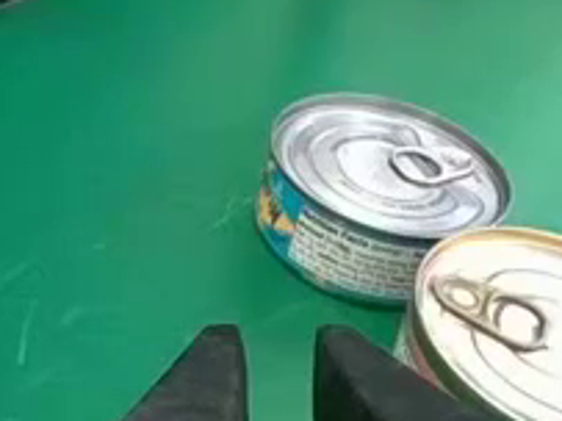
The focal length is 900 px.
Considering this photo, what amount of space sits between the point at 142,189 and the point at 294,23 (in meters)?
0.18

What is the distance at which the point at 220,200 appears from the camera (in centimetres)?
33.6

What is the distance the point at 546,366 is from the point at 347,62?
263 mm

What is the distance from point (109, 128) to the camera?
35.9 centimetres

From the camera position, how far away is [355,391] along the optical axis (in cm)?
8.7

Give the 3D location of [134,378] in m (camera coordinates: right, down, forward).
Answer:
(-0.042, 0.047, 0.252)

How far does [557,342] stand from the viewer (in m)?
0.23

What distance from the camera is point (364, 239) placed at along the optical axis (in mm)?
298

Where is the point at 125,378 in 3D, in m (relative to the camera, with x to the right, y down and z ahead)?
(-0.044, 0.047, 0.252)

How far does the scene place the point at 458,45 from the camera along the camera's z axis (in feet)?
1.70

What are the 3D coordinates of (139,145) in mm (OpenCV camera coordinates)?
(-57, -26, 355)

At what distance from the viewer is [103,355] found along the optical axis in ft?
0.84

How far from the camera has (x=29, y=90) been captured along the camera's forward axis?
37.1 centimetres

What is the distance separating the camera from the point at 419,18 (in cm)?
53.8

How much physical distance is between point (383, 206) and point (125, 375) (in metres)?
0.11

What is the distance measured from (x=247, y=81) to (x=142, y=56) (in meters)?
0.05
